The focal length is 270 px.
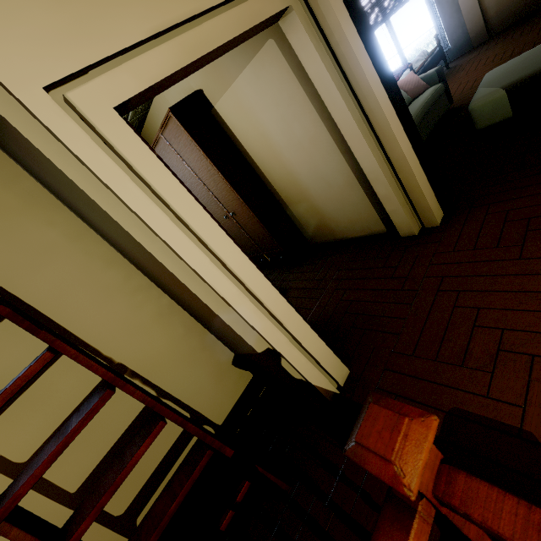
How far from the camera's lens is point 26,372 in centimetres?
113

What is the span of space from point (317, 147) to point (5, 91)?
2.31 metres

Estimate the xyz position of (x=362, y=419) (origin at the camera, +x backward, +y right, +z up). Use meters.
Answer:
(-0.57, 0.19, -0.32)

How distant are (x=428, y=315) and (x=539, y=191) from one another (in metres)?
1.34

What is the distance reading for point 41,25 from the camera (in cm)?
107

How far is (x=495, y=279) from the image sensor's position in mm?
1799

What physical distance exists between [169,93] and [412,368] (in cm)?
390

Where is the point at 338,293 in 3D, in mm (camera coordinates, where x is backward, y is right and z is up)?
(-2760, 694, -237)

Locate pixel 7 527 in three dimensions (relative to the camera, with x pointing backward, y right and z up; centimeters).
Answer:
(-108, -105, -102)

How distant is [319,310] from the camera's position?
9.06 ft

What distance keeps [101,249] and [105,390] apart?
0.93m

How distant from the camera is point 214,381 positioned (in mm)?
2178

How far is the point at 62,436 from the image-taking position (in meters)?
1.18

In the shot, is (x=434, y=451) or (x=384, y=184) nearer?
(x=434, y=451)

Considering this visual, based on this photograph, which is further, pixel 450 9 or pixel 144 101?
pixel 450 9

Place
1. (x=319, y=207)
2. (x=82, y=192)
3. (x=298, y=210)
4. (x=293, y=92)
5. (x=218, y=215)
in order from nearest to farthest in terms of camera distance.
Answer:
1. (x=82, y=192)
2. (x=293, y=92)
3. (x=319, y=207)
4. (x=298, y=210)
5. (x=218, y=215)

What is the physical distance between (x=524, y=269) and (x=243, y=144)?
2.90 meters

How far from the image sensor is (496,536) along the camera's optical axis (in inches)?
18.5

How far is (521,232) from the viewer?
1931mm

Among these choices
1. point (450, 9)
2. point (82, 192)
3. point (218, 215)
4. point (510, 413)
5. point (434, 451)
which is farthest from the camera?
point (450, 9)

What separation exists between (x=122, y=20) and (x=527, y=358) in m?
2.55

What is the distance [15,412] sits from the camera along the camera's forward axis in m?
1.51

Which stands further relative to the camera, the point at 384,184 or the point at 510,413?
the point at 384,184
